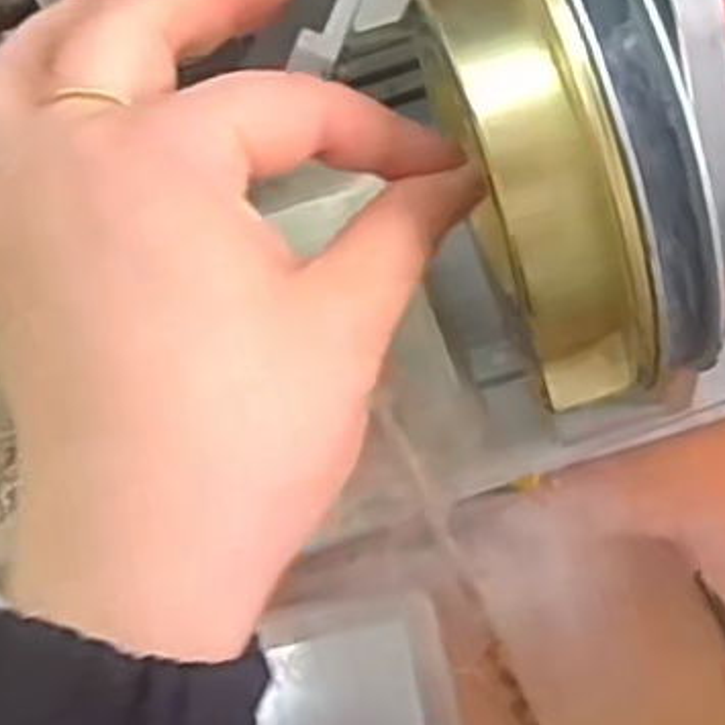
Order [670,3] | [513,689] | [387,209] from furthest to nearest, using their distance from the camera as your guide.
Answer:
[513,689] → [387,209] → [670,3]

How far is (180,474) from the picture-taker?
21.9 centimetres

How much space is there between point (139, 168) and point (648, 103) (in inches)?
3.87

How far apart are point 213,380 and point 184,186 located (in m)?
0.04

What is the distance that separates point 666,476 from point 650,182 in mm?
192

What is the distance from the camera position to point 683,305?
0.848 ft

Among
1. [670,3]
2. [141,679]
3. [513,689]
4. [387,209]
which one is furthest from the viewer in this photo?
[513,689]

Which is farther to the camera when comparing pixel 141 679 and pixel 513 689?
pixel 513 689

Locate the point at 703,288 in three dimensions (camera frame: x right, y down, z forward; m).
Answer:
(0.072, -0.016, 0.255)

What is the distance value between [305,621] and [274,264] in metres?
0.20

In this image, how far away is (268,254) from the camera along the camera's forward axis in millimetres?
240

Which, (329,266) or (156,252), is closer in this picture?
(156,252)

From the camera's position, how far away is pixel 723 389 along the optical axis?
1.348 feet

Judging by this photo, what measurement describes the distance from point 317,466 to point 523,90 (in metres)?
0.09

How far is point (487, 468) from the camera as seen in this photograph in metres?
0.40

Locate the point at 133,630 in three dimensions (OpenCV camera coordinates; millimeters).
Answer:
(-38, 45, 216)

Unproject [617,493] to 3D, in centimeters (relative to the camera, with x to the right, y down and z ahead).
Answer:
(8.7, 4.5, 41.5)

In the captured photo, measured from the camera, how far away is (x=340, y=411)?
0.24 m

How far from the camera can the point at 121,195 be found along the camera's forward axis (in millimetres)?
225

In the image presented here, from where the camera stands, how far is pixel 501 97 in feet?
0.82

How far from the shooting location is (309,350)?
0.24 m

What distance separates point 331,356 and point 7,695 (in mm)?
82

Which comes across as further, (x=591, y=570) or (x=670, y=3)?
(x=591, y=570)
